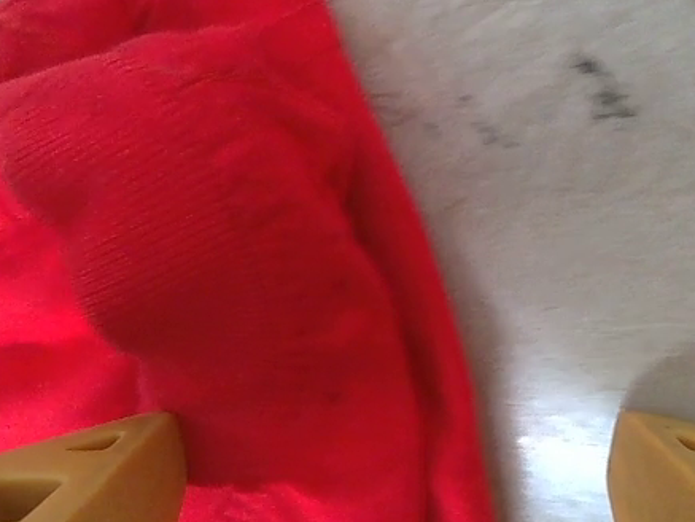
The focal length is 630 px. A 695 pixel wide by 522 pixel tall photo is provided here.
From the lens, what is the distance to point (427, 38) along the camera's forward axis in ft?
0.288

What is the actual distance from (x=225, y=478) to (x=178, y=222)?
0.043 meters

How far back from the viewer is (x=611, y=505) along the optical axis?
9.5 centimetres

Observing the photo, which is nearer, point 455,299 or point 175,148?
point 175,148

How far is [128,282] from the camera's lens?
0.247 feet

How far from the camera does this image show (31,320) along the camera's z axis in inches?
4.60

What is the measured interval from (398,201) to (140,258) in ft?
0.120

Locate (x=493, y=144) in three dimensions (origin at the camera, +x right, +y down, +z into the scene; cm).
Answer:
(2.1, -1.7, 8.8)

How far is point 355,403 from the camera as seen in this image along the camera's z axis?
0.293 feet

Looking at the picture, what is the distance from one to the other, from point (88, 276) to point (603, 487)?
3.15 inches

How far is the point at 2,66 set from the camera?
3.76 inches

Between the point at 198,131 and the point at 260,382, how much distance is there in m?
0.034

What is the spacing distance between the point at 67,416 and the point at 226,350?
4.7cm

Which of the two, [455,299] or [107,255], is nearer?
[107,255]

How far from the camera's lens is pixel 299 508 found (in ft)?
0.314

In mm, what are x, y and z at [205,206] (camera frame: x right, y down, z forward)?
(-16, -6, 74)

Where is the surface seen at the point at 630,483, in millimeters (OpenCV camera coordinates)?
(39, 31, 86)

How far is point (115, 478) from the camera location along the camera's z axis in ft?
0.255

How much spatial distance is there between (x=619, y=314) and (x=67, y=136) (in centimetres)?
7.5

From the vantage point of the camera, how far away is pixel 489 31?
3.28 inches
